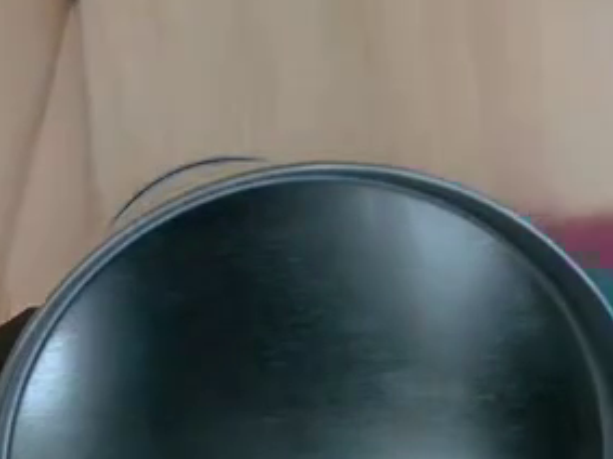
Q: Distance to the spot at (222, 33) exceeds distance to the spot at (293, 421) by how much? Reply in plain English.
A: Just about 0.137 meters.
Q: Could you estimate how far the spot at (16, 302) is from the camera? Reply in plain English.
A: The spot at (16, 302) sits about 0.235 meters away.
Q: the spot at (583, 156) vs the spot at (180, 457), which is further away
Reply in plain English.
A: My answer is the spot at (583, 156).
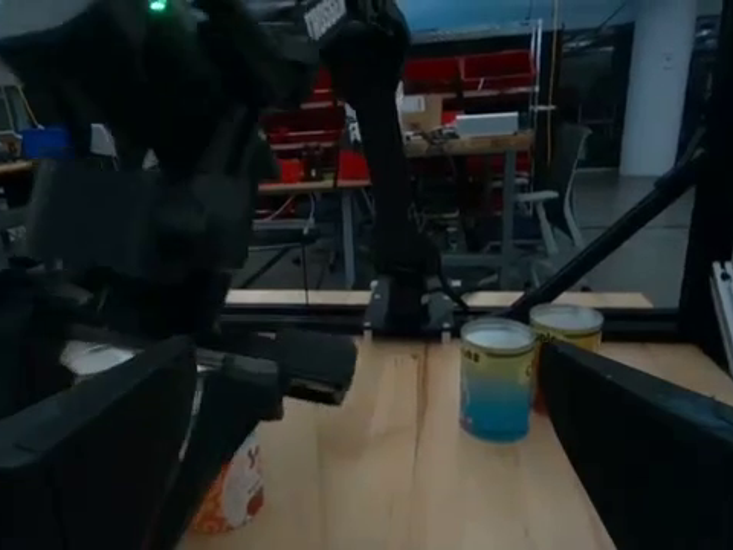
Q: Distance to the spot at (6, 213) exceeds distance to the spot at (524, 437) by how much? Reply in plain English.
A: Just about 2.648 meters.
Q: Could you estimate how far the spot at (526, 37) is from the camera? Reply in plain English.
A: The spot at (526, 37) sits about 3.584 meters away.
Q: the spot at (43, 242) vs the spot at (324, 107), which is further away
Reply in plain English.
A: My answer is the spot at (324, 107).
